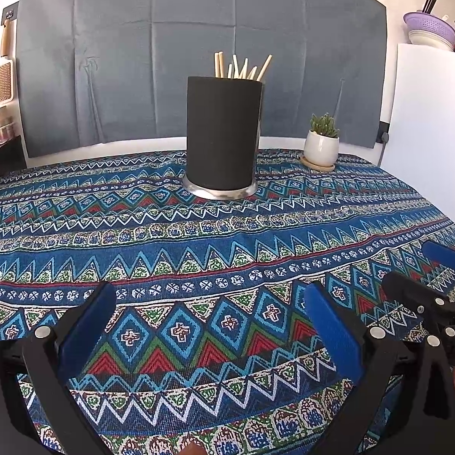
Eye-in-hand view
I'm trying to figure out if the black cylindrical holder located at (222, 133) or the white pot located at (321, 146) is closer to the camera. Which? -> the black cylindrical holder
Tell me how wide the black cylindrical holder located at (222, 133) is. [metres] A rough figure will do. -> about 0.10 metres
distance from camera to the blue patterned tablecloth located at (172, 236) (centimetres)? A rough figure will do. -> about 25 centimetres
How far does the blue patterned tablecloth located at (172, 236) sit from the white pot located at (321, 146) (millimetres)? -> about 371 millimetres
